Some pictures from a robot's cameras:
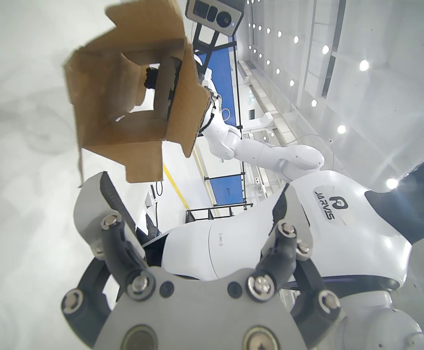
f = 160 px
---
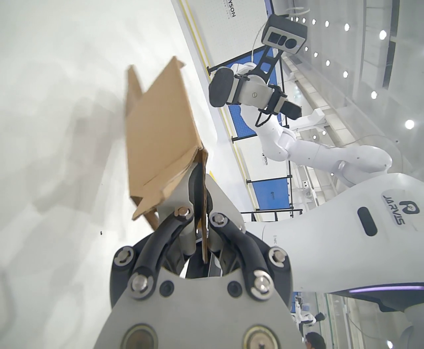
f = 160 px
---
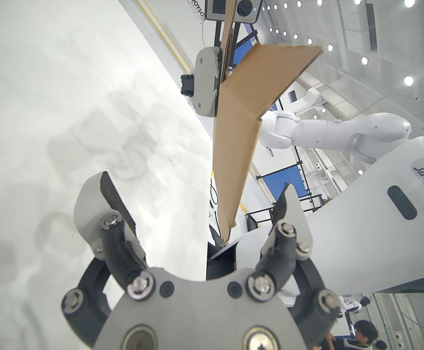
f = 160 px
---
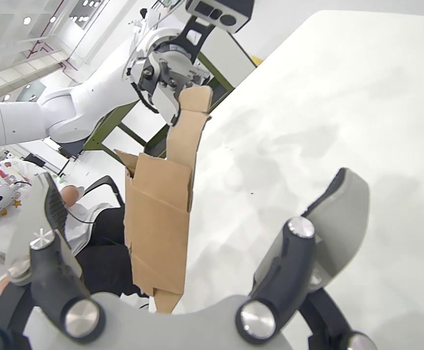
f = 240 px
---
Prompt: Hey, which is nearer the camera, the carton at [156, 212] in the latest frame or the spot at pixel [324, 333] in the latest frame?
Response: The spot at pixel [324, 333] in the latest frame.

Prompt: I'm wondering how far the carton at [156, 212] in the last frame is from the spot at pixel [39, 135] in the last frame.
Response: 41 centimetres.

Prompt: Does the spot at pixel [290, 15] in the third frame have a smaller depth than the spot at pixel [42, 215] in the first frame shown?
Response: No.

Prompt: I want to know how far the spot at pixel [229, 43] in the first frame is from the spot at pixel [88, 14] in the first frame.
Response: 259 centimetres.

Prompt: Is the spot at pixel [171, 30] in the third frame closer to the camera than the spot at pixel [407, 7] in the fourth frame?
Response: No.

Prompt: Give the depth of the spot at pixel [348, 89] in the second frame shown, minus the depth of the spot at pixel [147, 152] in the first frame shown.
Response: 415 centimetres.

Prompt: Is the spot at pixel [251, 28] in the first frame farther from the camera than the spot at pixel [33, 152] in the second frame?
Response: Yes.

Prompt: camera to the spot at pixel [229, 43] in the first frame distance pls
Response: 223 centimetres.

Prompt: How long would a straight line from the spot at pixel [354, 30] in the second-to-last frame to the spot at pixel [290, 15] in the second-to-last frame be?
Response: 235 centimetres.

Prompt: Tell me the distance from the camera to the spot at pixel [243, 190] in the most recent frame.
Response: 39 centimetres.

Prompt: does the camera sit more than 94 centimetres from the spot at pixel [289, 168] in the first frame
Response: No.

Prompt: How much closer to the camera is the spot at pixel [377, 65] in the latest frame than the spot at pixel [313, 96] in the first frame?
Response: 392 centimetres.

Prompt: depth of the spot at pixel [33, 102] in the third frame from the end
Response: 15 centimetres.

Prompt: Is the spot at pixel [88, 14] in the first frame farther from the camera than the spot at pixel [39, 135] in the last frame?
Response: No.

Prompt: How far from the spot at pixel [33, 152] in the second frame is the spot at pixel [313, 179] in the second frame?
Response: 638 centimetres.

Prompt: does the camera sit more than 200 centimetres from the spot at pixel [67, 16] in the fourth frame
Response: Yes.

